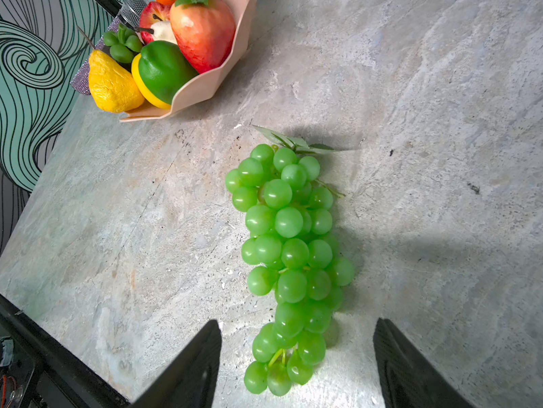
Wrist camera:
**Question:** Distance of pixel x=56, y=37 from the lens?
**Answer:** ~643 millimetres

**Question:** Determine whether pixel x=249, y=105 or the green grapes at pixel x=288, y=254 is closer to the camera.
**Answer:** the green grapes at pixel x=288, y=254

**Question:** what depth is pixel x=108, y=137 at
**Answer:** ~465 millimetres

**Question:** How far does pixel x=348, y=108 lie from the point of view of this shot?
**Answer:** ~207 millimetres

**Question:** Looking at this photo, what's the depth of pixel x=522, y=146?
**Answer:** ~130 millimetres

**Question:** Checking: how far is pixel x=489, y=24 from my camera right now?
**Answer:** ~161 millimetres

**Question:** what depth is pixel x=78, y=61 at
**Answer:** ~680 millimetres

